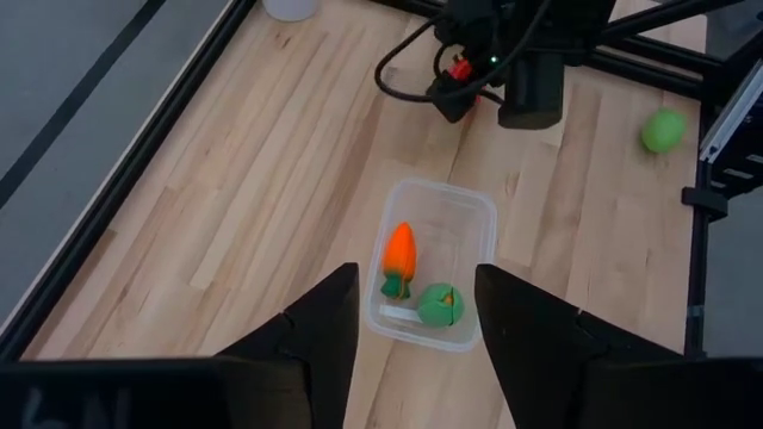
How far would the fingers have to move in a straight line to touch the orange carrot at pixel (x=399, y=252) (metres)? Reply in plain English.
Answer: Straight-line range from the fingertips to the orange carrot at pixel (x=399, y=252): 0.338 metres.
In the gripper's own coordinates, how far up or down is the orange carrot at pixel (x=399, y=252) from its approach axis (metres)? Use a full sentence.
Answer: For the arm to point straight at the orange carrot at pixel (x=399, y=252), its up/down shift in the gripper's own frame is 0.134 metres down.
